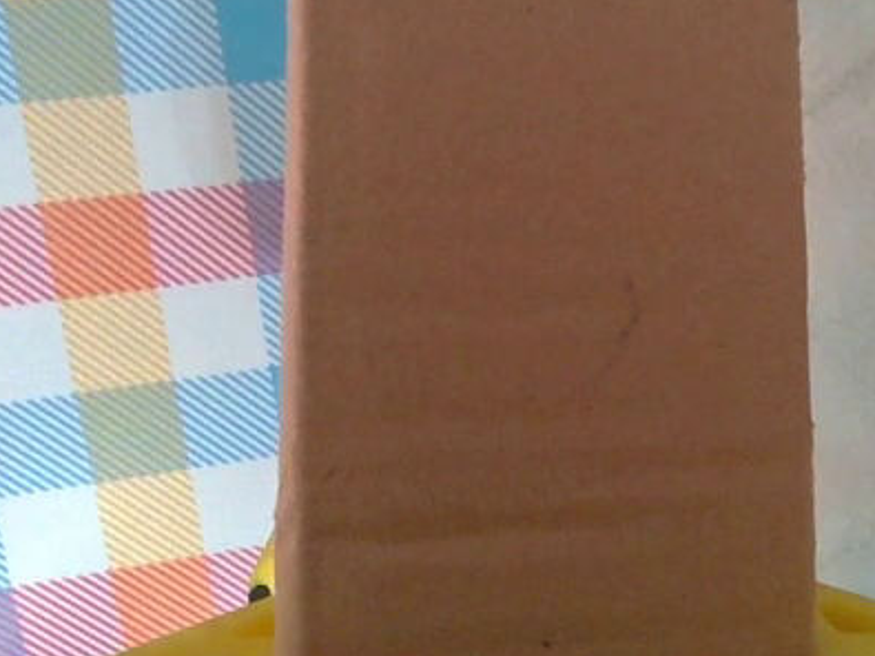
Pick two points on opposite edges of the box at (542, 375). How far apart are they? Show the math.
Real span ≈ 4.4 cm
Endpoints: (284, 375), (809, 375)
Apparent span = 809 − 284 = 525 px
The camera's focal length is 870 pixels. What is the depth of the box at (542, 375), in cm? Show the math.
Distance = focal length × real span ÷ apparent span = 870 × 4.4 ÷ 525 = 7.3 cm
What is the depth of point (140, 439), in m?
0.804
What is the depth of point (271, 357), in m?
0.820
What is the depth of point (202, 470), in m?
0.820
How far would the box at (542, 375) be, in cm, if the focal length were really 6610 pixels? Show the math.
Distance = focal length × real span ÷ apparent span = 6610 × 4.4 ÷ 525 = 55.4 cm
